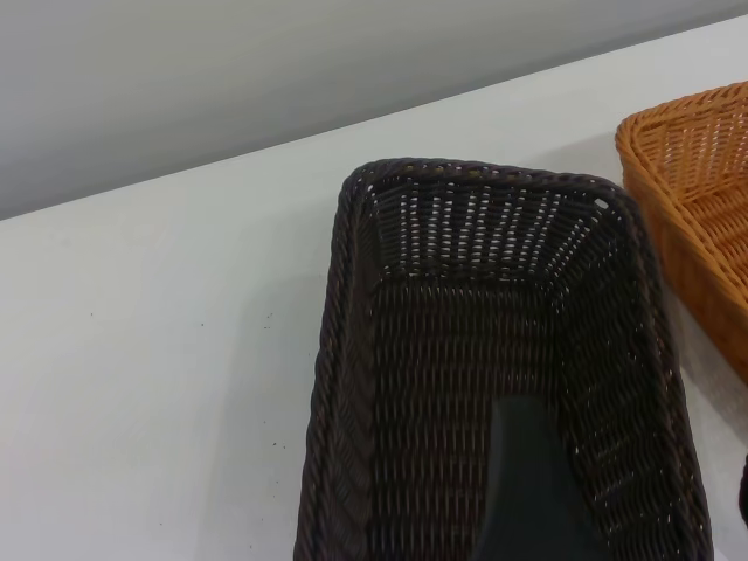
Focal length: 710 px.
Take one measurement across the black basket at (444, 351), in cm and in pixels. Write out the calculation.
Real size ≈ 20.3 cm
Edges: (317, 359), (676, 359)
Size in pixels = 676 - 317 = 359 px
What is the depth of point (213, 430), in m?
0.470
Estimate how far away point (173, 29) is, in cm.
56.9
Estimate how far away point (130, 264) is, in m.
0.547
